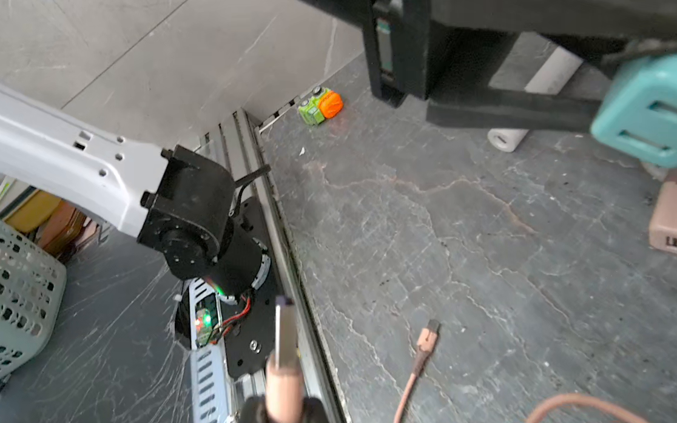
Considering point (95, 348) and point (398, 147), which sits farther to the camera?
point (95, 348)

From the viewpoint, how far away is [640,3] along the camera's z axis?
0.10m

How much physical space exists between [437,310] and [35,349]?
539 millimetres

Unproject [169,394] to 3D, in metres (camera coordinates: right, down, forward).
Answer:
(-0.168, 0.167, 0.393)

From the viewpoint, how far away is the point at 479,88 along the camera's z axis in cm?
15.3

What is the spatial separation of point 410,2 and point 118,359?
0.49 m

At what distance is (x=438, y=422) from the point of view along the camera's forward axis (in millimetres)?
285

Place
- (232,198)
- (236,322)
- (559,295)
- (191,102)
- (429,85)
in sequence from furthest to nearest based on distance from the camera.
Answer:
(191,102), (236,322), (232,198), (559,295), (429,85)

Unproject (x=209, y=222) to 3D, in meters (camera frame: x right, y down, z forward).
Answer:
(-0.110, 0.008, 0.333)

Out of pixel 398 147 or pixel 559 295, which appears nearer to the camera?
pixel 559 295

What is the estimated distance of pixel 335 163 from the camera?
0.47 meters

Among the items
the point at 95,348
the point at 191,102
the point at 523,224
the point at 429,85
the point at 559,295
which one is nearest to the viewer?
the point at 429,85

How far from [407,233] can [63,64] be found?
20.63 inches

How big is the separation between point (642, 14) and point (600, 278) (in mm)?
231

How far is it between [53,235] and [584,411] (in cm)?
75.4

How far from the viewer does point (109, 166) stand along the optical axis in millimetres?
297

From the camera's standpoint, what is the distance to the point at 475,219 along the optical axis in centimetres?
35.2

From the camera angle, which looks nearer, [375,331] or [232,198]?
[375,331]

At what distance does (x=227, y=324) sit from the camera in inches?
15.61

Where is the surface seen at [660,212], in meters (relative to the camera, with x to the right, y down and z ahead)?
(0.189, -0.001, 0.270)

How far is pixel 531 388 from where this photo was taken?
274 millimetres

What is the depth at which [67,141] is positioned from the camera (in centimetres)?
28.4

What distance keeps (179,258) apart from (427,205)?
22.4 centimetres
